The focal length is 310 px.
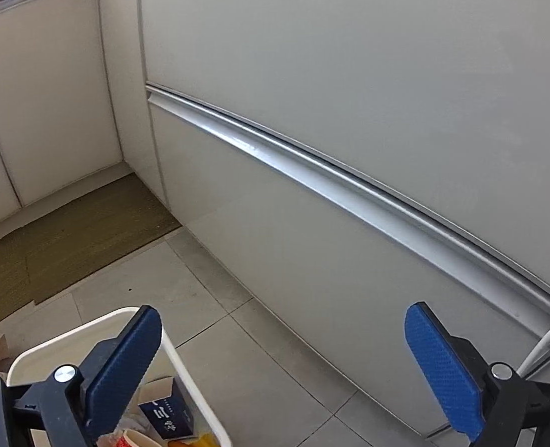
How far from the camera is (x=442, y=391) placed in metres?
0.073

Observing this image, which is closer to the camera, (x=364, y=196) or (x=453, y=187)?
(x=453, y=187)

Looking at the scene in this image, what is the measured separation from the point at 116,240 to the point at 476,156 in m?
0.849

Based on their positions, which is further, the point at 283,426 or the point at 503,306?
the point at 283,426

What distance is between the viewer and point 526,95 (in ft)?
0.405

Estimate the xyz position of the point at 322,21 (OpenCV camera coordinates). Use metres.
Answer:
(0.037, -0.162, 0.208)

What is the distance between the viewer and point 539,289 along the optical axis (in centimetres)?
15.7

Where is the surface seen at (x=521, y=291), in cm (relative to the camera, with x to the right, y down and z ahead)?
(17.8, 5.0, 16.7)

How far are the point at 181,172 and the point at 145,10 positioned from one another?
0.326m

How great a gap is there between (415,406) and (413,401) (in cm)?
1.2

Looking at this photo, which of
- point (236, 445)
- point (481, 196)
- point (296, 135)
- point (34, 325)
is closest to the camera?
point (481, 196)

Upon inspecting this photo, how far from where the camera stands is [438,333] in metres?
0.083

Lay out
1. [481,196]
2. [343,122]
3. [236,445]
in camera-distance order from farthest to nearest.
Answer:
[236,445] > [343,122] > [481,196]

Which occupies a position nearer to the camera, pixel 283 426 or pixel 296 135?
pixel 296 135

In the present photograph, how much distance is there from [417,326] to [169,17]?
49.0 centimetres

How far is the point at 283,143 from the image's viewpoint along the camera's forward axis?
0.310 m

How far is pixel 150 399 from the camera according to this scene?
14.56 inches

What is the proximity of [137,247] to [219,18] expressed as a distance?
635mm

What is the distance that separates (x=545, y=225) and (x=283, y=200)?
267mm

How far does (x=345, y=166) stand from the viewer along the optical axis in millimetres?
260

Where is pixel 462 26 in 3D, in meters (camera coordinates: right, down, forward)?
(0.113, -0.120, 0.134)

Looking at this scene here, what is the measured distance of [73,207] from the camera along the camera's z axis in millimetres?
884

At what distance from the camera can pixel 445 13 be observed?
0.137 meters
